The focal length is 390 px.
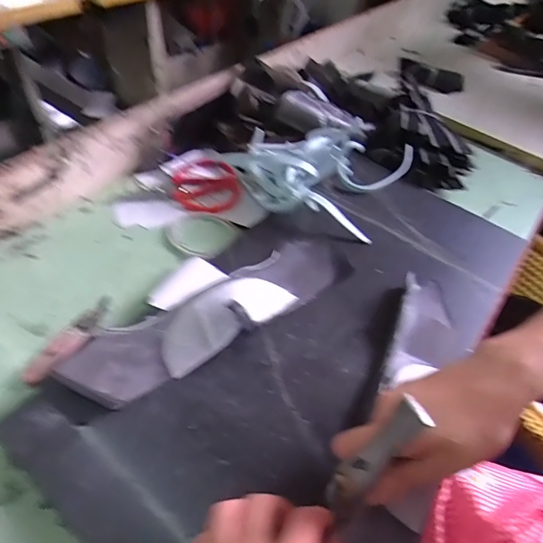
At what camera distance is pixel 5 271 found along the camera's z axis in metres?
0.460

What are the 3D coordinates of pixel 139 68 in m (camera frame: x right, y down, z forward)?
(-0.517, -0.797, 1.540)

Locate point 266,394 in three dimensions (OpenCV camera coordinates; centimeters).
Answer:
(-0.5, 11.7, 37.4)

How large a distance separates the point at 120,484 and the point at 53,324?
19.7 centimetres

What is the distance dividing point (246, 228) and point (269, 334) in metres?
0.172

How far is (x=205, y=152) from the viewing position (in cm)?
61.8

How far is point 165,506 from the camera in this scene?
31.0cm

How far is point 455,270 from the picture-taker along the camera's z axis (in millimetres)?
507

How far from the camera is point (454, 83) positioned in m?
0.883

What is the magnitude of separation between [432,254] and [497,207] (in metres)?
0.224

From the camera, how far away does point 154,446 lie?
0.335 meters

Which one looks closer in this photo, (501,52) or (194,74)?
(501,52)

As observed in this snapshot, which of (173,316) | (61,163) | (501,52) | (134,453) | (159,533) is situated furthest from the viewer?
(501,52)

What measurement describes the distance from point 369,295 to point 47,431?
1.138 feet

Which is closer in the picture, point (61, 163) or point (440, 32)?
point (61, 163)

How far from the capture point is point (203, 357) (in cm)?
37.7

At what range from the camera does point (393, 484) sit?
26.7 centimetres

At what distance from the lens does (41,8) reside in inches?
40.81

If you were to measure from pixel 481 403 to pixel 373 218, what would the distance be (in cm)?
33.4

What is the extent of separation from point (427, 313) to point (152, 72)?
146.2 cm

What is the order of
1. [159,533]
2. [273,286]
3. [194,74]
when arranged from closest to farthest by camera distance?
[159,533], [273,286], [194,74]

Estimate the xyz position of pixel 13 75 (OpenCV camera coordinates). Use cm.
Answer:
(-86.1, -65.4, 131.3)

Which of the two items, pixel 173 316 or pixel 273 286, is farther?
pixel 273 286
